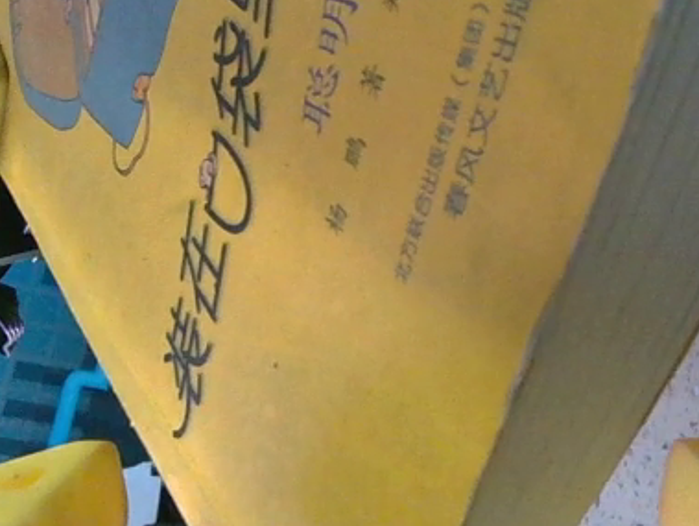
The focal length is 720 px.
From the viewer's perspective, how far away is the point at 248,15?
9.3 centimetres

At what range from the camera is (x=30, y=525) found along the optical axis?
74 mm

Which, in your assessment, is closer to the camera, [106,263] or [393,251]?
[393,251]

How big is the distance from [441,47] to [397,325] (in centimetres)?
3.1

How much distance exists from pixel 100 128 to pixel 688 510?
114mm

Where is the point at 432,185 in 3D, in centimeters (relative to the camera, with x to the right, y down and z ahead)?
(0.8, -0.8, 7.2)

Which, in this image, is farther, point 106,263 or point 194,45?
point 106,263

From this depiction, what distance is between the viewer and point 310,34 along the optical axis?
0.083 meters

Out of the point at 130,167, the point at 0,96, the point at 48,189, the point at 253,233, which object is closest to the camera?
the point at 253,233

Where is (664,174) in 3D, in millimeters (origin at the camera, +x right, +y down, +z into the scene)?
(27, -7, 59)

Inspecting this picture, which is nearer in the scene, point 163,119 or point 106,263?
point 163,119

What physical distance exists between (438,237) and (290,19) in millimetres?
34

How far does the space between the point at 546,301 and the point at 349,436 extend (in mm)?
36

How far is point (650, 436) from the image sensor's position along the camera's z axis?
311 mm

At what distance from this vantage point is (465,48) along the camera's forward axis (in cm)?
6.5

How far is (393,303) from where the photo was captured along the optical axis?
0.080m

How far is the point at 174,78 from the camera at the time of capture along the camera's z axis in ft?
0.364

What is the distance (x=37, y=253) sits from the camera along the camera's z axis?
262 millimetres

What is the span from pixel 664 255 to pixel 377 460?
41mm

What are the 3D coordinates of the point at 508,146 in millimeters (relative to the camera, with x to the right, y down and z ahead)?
(14, -10, 64)

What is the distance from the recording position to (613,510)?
324mm

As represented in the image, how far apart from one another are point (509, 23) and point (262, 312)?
5.6 centimetres

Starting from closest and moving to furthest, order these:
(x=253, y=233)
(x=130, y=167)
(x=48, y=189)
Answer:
(x=253, y=233)
(x=130, y=167)
(x=48, y=189)
